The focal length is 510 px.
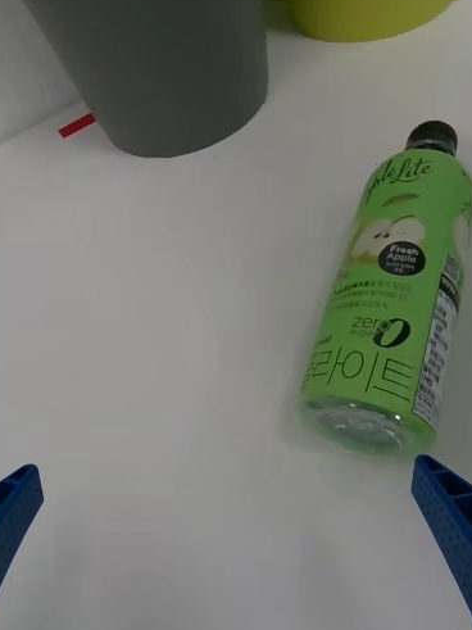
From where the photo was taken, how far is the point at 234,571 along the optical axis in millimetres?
235

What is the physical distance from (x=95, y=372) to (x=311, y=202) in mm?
188

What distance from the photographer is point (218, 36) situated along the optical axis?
0.361 m

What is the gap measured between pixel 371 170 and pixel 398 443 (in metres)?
0.213

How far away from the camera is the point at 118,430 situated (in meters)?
0.292

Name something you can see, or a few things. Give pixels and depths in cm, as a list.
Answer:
- label (390,293): 22.7 cm

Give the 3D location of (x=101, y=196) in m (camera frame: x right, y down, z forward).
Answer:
(-0.111, -0.097, 0.418)

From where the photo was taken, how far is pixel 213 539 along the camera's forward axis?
0.805ft

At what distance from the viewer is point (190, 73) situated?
14.61 inches

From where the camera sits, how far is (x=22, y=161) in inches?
18.78

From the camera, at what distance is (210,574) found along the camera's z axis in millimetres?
237

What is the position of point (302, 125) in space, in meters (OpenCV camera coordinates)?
(0.053, -0.152, 0.409)

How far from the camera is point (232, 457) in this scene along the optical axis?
0.875 feet

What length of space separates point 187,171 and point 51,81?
0.192 m

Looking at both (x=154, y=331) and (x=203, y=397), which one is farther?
(x=154, y=331)

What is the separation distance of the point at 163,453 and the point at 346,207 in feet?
0.666

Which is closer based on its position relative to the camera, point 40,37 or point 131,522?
point 131,522

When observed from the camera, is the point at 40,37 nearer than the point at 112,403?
No
